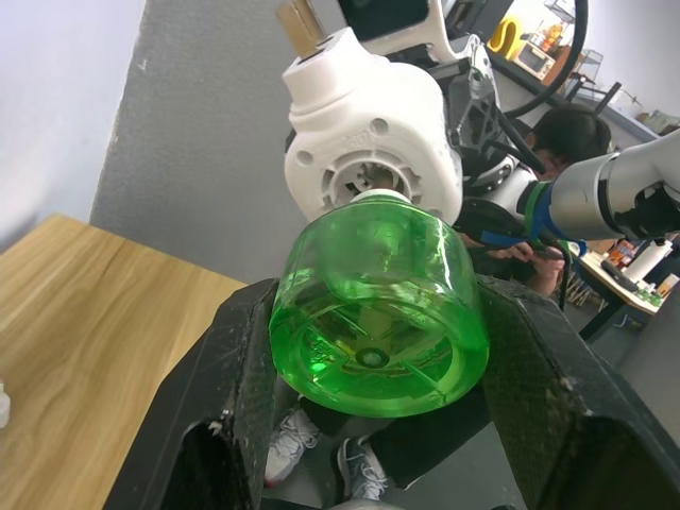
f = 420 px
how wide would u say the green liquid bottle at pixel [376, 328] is About 4.1 centimeters
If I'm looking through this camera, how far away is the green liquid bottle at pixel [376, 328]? About 8.2 centimeters
